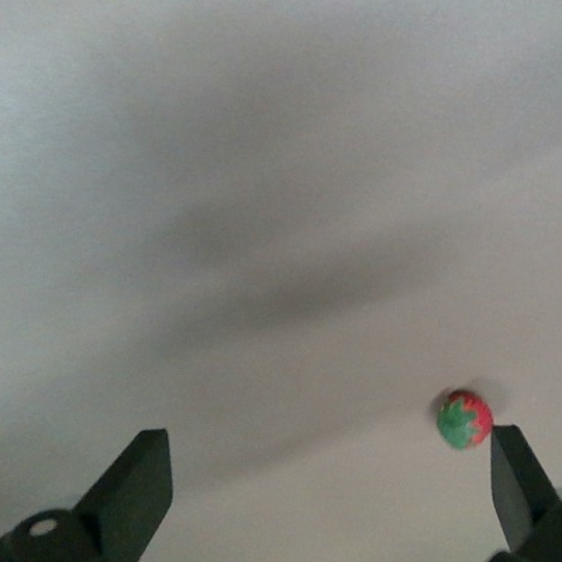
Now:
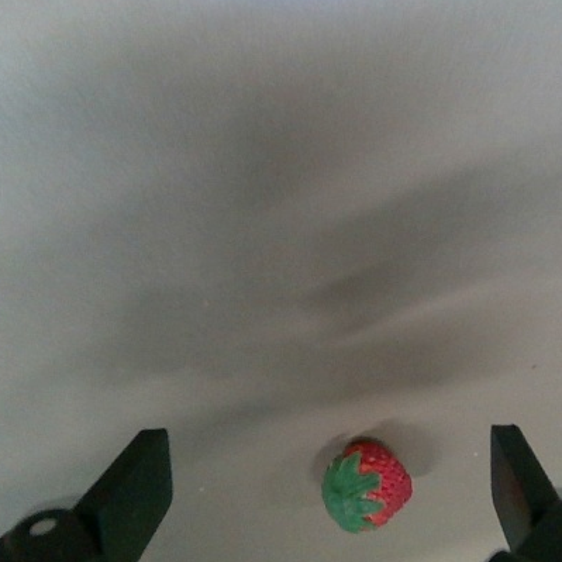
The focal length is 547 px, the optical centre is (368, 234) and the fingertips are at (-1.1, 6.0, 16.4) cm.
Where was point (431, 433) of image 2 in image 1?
[505, 385]
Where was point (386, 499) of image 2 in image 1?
[481, 426]
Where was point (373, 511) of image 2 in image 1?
[474, 435]
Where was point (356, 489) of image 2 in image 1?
[462, 421]
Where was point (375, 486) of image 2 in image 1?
[474, 418]
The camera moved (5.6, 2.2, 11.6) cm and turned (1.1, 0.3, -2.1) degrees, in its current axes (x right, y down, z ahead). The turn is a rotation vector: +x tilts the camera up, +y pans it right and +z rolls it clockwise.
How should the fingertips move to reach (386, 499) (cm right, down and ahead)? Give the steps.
Same point in image 1: (481, 426)
Lens distortion: small
With the camera's turn undone = (481, 426) rotated by (-1.1, -0.3, 2.1) degrees = (471, 442)
Parallax in x = 471 - 386 = 85 px
Pixels from centre = 471 - 368 = 103 px
Depth = (focal length * move right - pixels from centre * move ahead) / parallax = (547 * 5.6 - 103 * 11.6) / 85 = (3063.2 - 1194.8) / 85 = 1868.4 / 85 = 22.0 cm
Right of the camera = (x - centre x) * depth / focal length = (386 - 368) * 22.0 / 547 = 0.7 cm
Down from the camera = (y - centre y) * depth / focal length = (499 - 234) * 22.0 / 547 = 10.7 cm
From the fingertips = (right, down, depth) - fingertips = (0.7, 10.7, 22.0) - (-1.1, 6.0, 16.4) = (1.8, 4.7, 5.6) cm
Between the fingers? no
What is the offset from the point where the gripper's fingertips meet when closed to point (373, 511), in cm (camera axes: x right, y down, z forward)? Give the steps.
Same point in image 1: (474, 435)
Lens distortion: small
With the camera's turn undone = (474, 435) rotated by (-1.1, -0.3, 2.1) degrees = (464, 451)
Parallax in x = 464 - 373 = 91 px
Pixels from centre = 464 - 368 = 96 px
Depth = (focal length * move right - pixels from centre * move ahead) / parallax = (547 * 5.6 - 96 * 11.6) / 91 = (3063.2 - 1113.6) / 91 = 1949.6 / 91 = 21.4 cm
Right of the camera ~ 0.2 cm
Down from the camera ~ 11.0 cm
From the fingertips = (right, down, depth) - fingertips = (0.2, 11.0, 21.4) - (-1.1, 6.0, 16.4) = (1.3, 5.0, 5.0) cm
Between the fingers? no
